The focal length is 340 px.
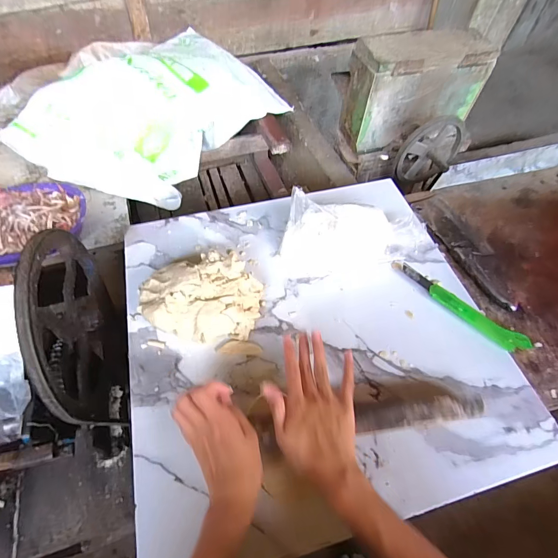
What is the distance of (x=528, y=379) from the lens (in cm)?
45.5

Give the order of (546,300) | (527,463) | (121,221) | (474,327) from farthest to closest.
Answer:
(121,221)
(546,300)
(474,327)
(527,463)

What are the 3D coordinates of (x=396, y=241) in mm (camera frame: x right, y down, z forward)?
(189, -60, 552)

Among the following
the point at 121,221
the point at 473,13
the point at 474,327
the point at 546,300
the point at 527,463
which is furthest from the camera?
the point at 473,13

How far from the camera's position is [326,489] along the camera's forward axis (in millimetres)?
323

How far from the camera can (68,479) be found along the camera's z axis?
22.09 inches

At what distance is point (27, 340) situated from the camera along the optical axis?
0.348 m

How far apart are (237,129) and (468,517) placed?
1.351 metres

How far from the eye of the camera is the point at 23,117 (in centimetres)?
81.1

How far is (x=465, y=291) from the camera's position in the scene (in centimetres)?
52.1

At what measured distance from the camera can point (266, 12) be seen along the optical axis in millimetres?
1324

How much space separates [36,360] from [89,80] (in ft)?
2.529

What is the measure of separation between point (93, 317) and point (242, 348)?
0.692 feet

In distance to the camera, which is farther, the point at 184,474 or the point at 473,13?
the point at 473,13

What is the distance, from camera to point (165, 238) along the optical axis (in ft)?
1.856

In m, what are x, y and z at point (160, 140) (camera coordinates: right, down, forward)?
(-0.308, -0.360, 0.889)

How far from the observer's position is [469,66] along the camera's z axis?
2.820ft

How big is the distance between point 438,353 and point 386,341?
7.1 cm

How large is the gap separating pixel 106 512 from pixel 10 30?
4.607ft

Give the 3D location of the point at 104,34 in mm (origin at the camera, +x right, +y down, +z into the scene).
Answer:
(-597, -836, 1173)

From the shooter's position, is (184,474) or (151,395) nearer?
(184,474)

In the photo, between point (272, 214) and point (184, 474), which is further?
point (272, 214)

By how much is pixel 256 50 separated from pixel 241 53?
0.068 metres
